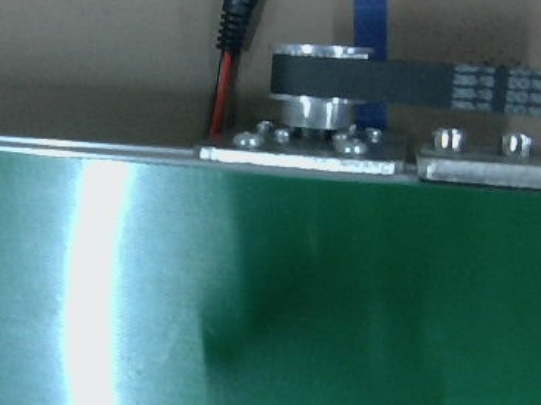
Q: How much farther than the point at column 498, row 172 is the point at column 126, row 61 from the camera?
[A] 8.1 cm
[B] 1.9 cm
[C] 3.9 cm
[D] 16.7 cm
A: [A]
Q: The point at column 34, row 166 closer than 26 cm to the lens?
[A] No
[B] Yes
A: [B]
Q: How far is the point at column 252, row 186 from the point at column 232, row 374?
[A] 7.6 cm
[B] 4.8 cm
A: [B]
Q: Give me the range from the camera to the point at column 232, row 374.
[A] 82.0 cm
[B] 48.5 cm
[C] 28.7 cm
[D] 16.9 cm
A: [D]
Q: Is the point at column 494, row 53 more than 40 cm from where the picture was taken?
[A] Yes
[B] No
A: [B]
